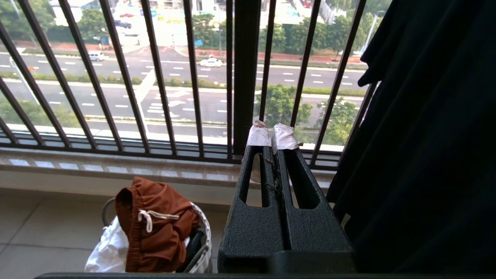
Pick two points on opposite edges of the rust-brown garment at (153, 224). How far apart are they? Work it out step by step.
Actual size ≈ 24.8 cm
Opposite edges: (120, 224), (198, 224)
Apparent size = 198 - 120 = 78 px
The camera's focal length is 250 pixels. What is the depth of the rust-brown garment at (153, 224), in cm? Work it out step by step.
Distance from the camera = focal length × actual size / apparent size = 250 × 24.8 / 78 = 79.5 cm
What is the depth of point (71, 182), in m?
1.24
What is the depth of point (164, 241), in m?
0.78
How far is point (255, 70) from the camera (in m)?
0.91
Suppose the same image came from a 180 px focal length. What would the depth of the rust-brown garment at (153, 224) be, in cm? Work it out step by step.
Distance from the camera = focal length × actual size / apparent size = 180 × 24.8 / 78 = 57.2 cm
